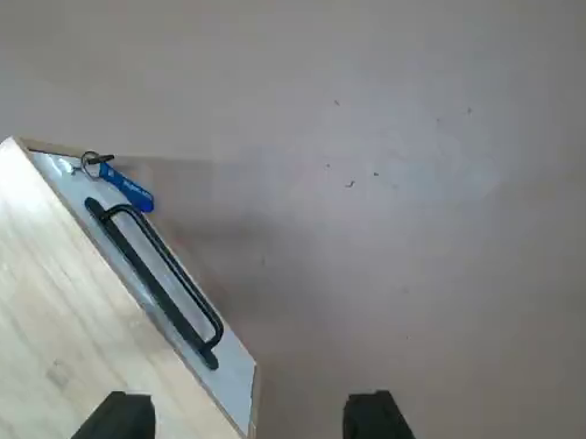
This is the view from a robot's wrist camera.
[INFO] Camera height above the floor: 23.1 inches
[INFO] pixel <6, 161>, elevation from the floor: 8.1 inches
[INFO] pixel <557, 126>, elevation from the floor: 0.0 inches
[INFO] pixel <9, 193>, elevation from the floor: 8.2 inches
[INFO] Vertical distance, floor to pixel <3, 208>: 8.2 inches
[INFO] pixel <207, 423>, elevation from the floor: 8.2 inches
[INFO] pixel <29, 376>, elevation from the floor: 8.2 inches
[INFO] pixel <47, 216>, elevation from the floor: 8.2 inches
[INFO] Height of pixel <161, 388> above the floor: 8.3 inches
